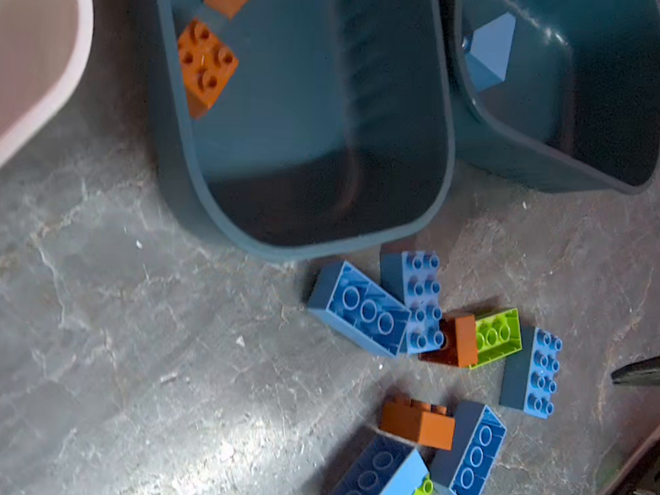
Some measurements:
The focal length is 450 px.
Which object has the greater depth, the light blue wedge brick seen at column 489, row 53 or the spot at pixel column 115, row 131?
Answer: light blue wedge brick seen at column 489, row 53
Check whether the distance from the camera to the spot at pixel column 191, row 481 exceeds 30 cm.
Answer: no
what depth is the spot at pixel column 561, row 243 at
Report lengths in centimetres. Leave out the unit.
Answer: 48.2
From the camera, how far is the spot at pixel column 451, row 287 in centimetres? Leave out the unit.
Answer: 38.3
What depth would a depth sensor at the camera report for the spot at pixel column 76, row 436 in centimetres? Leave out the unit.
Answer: 19.3
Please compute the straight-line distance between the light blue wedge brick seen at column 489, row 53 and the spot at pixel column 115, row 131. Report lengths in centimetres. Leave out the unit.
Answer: 26.6
